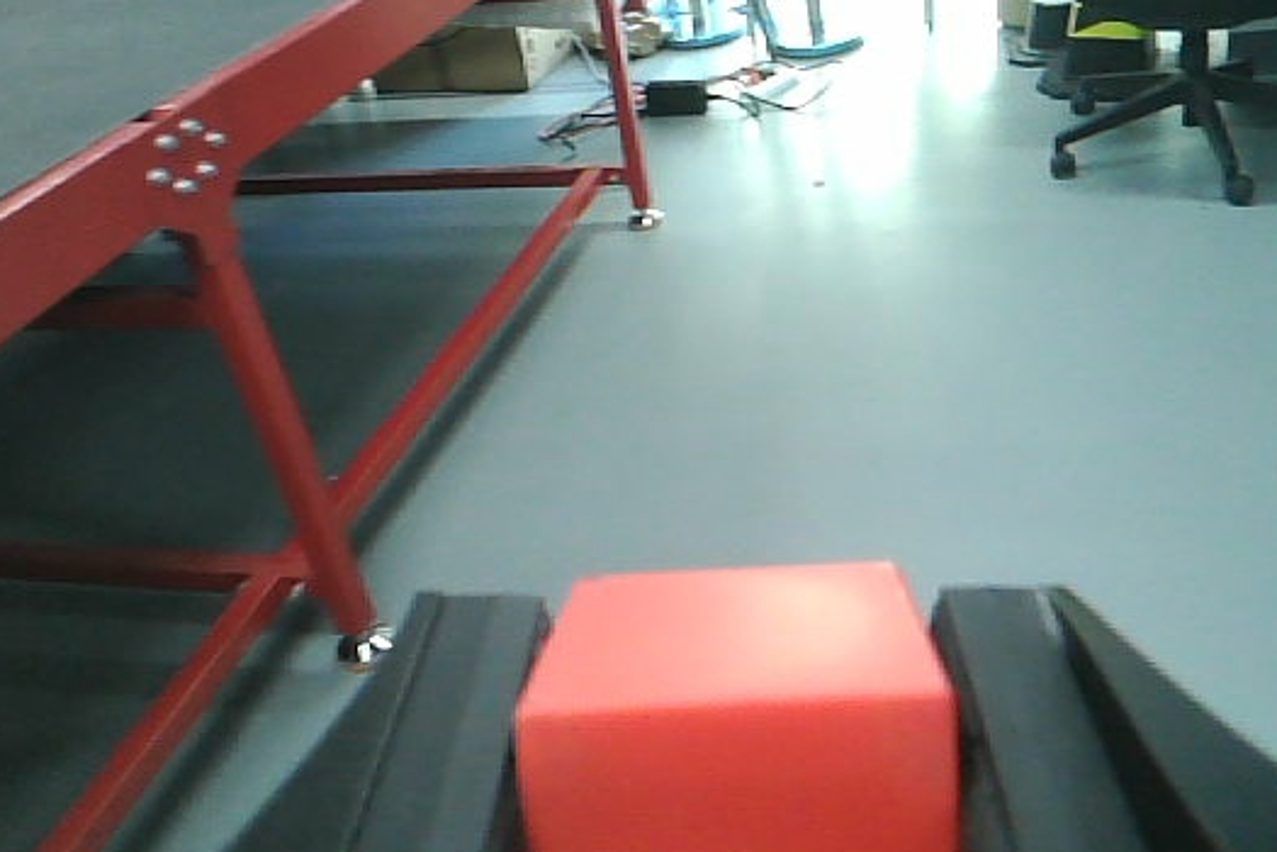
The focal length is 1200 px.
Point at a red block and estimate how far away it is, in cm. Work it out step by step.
Position in the image: (740, 770)
Edges: (519, 770), (957, 763)
Size in the image = sqrt((957 - 519)^2 + (770 - 763)^2) = 438 px
Real size: about 3.3 cm
Depth = focal length * real size / size in the image = 1200 * 3.3 / 438 = 9.0 cm
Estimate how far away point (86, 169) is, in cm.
108.4
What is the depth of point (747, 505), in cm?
175.8
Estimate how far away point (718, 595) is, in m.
0.103
